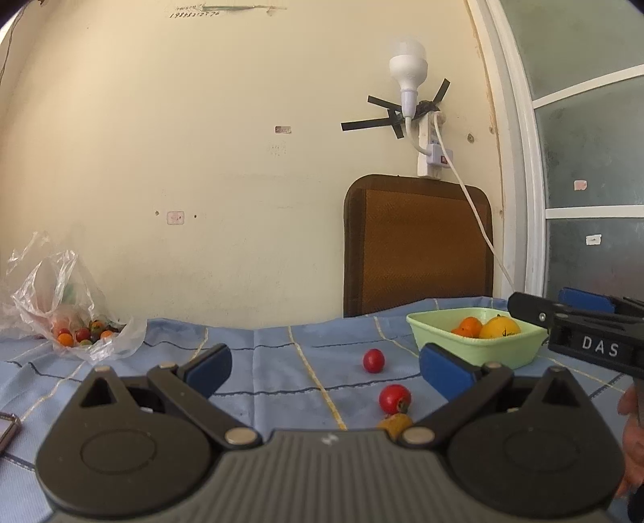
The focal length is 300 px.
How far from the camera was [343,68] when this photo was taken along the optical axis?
0.540 meters

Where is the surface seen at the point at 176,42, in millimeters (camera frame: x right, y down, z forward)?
(-333, -511, 437)

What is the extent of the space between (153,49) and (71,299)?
21.35 inches

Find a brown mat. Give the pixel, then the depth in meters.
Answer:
[419, 246], 0.596 meters

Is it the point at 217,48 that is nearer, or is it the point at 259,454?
the point at 259,454

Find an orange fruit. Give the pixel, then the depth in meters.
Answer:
(469,326), 0.434 meters

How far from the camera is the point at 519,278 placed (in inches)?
25.63

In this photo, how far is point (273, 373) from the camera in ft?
1.133

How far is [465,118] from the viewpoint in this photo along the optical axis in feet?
2.064

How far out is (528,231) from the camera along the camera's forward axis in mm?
622

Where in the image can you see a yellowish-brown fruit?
[395,425]

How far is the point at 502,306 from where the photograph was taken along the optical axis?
1.982 feet

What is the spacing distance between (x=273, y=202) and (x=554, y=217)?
0.611 m

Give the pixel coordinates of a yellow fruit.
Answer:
[499,327]

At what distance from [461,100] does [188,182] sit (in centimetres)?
67.5

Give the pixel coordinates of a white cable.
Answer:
(481, 226)

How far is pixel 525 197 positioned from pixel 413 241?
0.356 meters

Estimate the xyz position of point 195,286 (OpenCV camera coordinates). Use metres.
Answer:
(-0.248, 0.017, 0.519)

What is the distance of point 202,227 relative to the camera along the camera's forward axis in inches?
20.12

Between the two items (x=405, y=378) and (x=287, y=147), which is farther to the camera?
(x=287, y=147)

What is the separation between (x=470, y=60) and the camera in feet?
2.040

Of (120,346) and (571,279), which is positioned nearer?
(120,346)

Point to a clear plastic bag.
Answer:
(73, 322)
